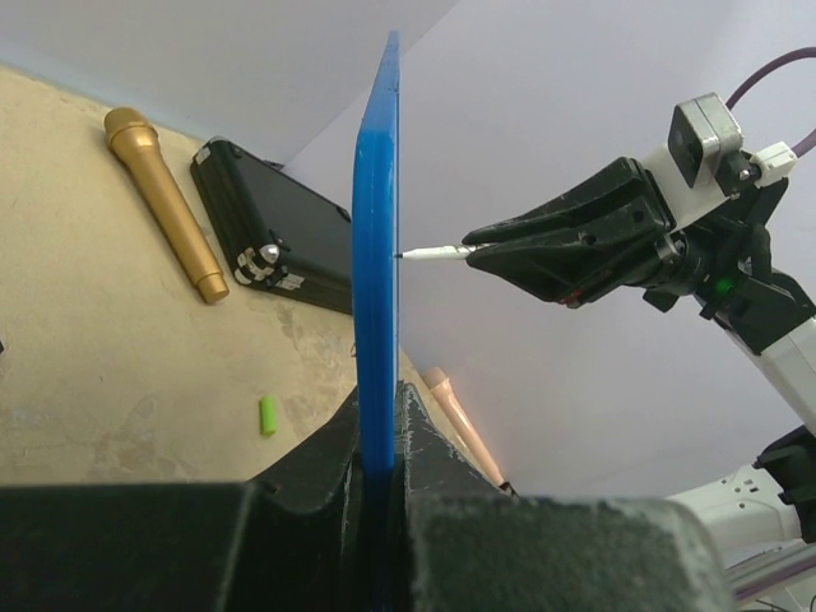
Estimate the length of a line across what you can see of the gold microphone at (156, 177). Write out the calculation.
Actual span ≈ 23.0 cm
Opposite edges: (115, 109), (227, 294)
Span in the image = √((227 - 115)² + (294 - 109)²) = 216 px
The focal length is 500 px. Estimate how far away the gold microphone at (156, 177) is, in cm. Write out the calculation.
Depth = focal length × actual span / span in the image = 500 × 23.0 / 216 = 53.2 cm
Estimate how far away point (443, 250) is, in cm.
34.0
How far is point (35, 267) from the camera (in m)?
0.366
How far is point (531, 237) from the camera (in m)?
0.336
